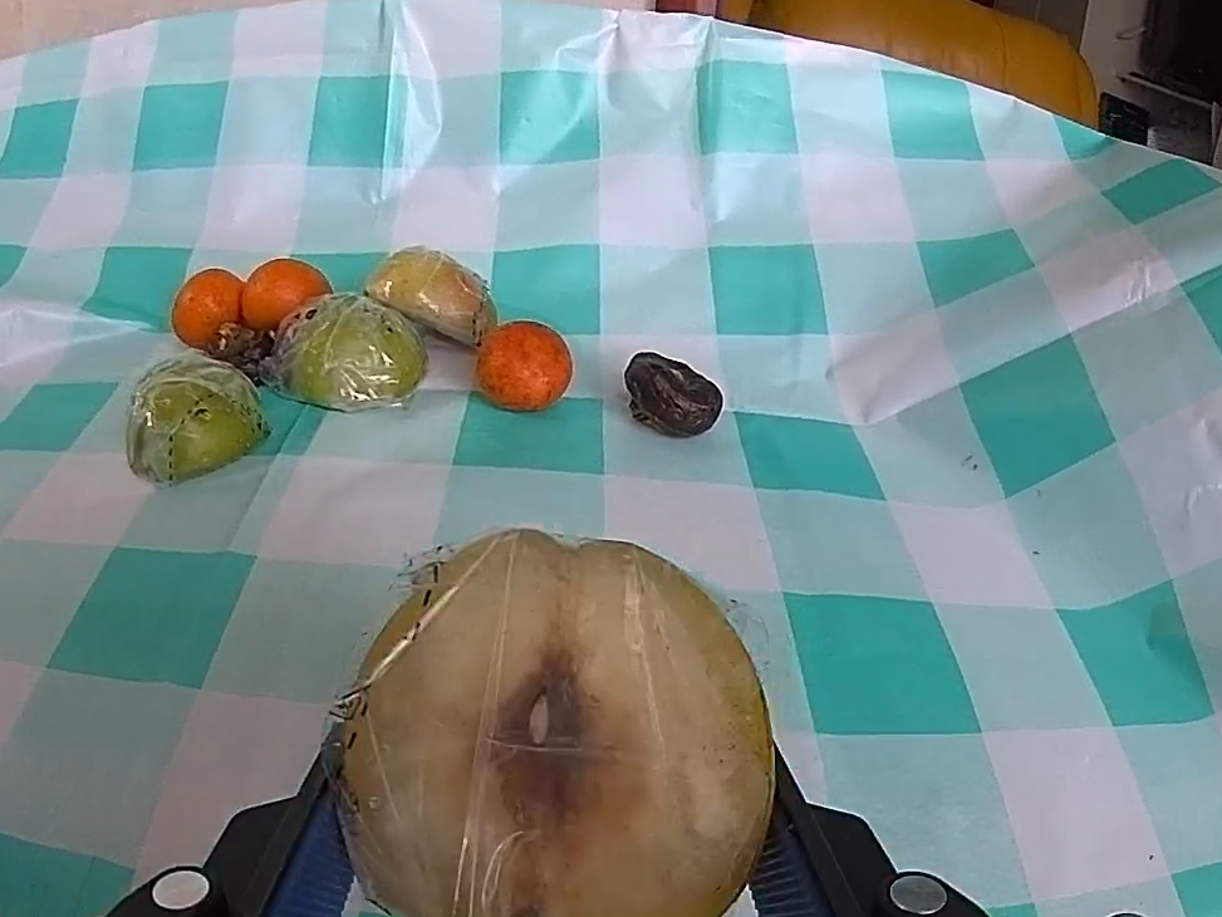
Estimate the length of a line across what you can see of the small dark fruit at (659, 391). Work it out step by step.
Physical size: about 4.1 cm
Edge pixels: (625, 374), (717, 420)
Apparent size = sqrt((717 - 625)^2 + (420 - 374)^2) = 103 px
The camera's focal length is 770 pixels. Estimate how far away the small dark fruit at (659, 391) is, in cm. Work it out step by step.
Depth = focal length * physical size / apparent size = 770 * 4.1 / 103 = 30.7 cm
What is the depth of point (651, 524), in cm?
26.7
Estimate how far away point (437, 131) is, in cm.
38.8
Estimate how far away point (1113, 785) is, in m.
0.18
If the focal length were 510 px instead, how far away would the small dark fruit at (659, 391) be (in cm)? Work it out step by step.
Depth = focal length * physical size / apparent size = 510 * 4.1 / 103 = 20.3 cm
